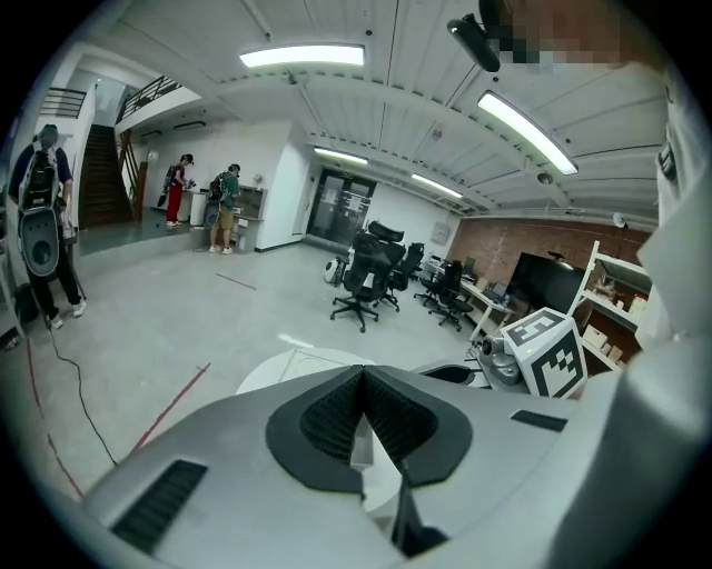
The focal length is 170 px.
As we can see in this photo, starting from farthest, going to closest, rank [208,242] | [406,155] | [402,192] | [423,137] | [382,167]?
[402,192]
[382,167]
[406,155]
[208,242]
[423,137]

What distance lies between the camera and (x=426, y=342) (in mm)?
1979

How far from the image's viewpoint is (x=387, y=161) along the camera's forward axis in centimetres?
314.3

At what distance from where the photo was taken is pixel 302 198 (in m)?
4.111

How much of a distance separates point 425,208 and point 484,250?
2.034 metres

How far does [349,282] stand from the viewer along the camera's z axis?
5.662 feet

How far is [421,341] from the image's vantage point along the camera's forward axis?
1.967 meters

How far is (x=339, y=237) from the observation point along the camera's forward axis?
4.795 m

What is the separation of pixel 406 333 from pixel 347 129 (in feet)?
11.981

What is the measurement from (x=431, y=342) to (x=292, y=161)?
422.1 cm

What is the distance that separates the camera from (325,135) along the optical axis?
2853 mm

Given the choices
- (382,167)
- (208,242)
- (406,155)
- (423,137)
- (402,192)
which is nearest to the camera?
(423,137)

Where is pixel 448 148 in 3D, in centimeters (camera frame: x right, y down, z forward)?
(142.5, -219.6, 209.3)

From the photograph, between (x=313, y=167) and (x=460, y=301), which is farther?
(x=313, y=167)

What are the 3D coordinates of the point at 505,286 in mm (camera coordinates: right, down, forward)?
(2312, 38, 2196)

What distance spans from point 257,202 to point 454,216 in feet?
16.686

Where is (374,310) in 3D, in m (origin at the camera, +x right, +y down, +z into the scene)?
(0.197, 0.386, 2.381)

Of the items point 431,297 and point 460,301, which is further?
point 431,297

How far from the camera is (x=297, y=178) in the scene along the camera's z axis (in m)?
3.483

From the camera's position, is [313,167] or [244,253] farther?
[313,167]

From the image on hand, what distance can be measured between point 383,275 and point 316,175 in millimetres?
4308

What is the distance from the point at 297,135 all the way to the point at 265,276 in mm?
2991

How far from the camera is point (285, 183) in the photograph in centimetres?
310.8
